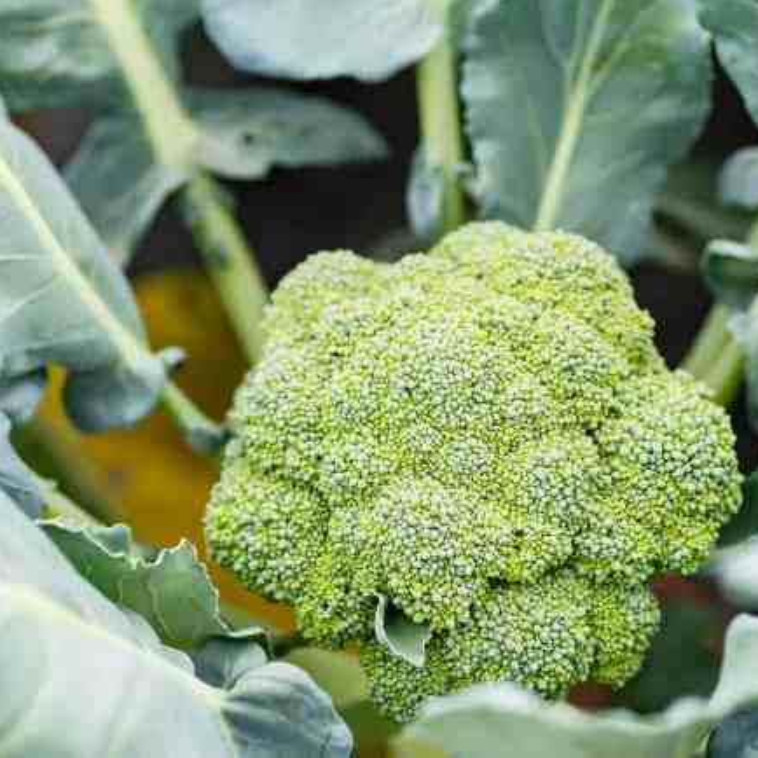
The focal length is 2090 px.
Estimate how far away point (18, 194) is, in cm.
54.6
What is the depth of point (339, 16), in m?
0.596
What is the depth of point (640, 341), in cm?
55.5
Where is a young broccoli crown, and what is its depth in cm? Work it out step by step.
Pixel: (468, 465)
Edge pixels: (233, 423), (736, 507)
Size in the image = sqrt((736 - 233)^2 + (507 - 423)^2) = 510 px
Real size ≈ 13.0 cm
Distance = focal length * real size / size in the image = 2090 * 13.0 / 510 = 53.3 cm
